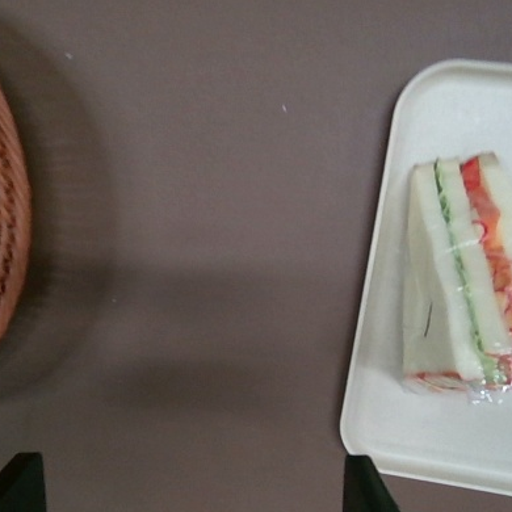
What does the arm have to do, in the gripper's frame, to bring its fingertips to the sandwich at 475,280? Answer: 134 mm to the right, 45 mm up, 100 mm forward
